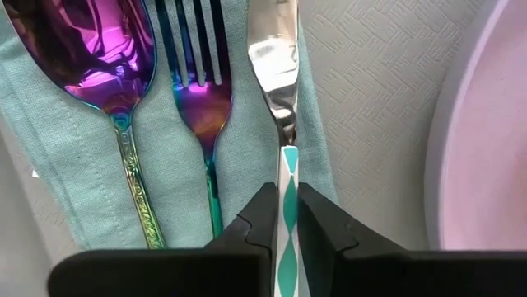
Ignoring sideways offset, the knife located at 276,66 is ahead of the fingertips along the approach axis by 0.9 cm.
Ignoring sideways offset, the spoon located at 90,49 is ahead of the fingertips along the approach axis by 1.2 cm.
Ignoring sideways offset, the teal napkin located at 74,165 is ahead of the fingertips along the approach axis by 1.0 cm.
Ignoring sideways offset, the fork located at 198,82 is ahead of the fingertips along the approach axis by 1.6 cm.
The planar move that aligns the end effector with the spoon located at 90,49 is 7.7 cm left and 5.7 cm up.
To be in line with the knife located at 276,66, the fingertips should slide 0.6 cm left.
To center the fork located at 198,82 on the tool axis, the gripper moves 3.8 cm left and 4.4 cm up.
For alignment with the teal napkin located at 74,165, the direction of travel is left.
